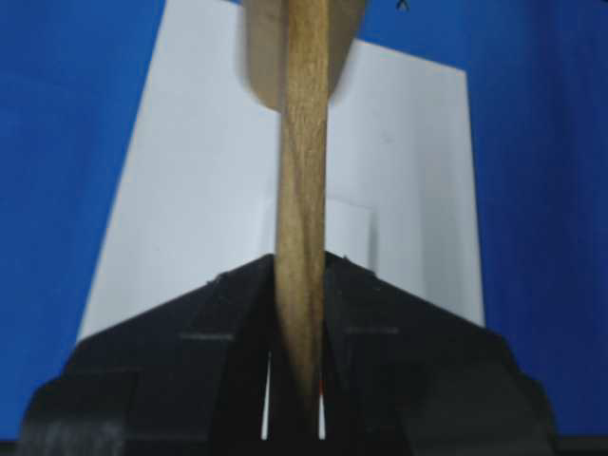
- Point (579, 250) and point (26, 347): which one is nearer to the camera? Answer in a sentence.
- Pretty sure it's point (26, 347).
- Looking at this photo, what's the depth of point (126, 257)? Tell me briefly.
- Around 32.9 centimetres.
- Tell me how far into the scene point (407, 218) sits, measured from the camera. Answer in a sentence.
- Point (407, 218) sits about 39.3 centimetres away.
